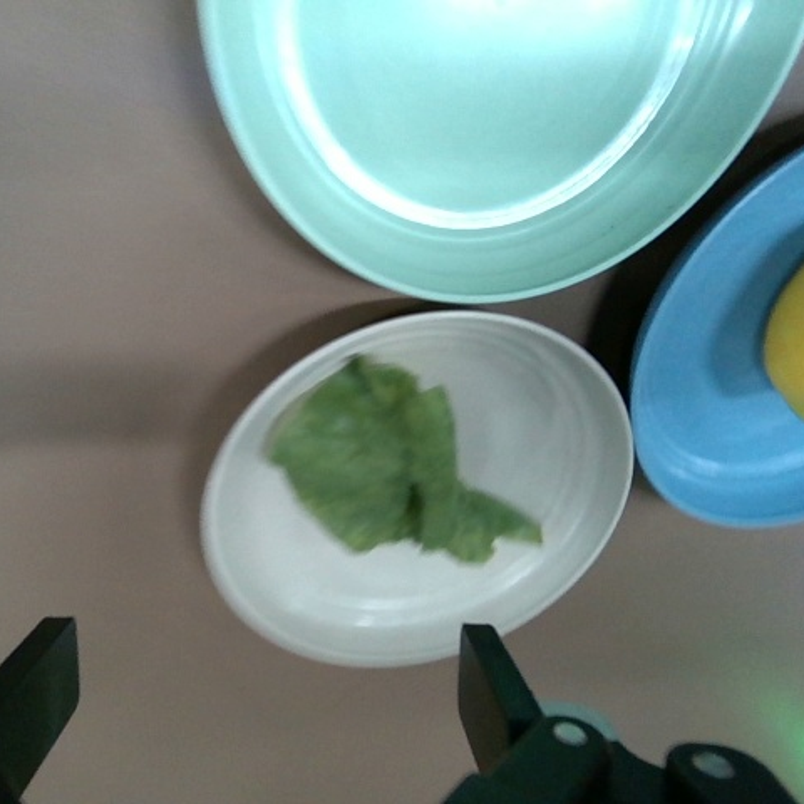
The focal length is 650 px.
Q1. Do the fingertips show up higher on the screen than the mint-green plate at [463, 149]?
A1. No.

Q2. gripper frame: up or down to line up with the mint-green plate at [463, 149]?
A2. You'd move up.

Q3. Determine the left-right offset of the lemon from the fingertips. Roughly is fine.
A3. Around 9 in to the right.

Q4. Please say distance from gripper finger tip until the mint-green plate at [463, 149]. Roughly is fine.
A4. Around 7 in to the mint-green plate.

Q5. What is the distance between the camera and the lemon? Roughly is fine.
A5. I'd estimate 11 in.

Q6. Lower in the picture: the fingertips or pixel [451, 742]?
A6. In the picture, pixel [451, 742] appears lower than the fingertips.

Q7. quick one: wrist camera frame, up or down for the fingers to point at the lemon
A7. Direction: up.

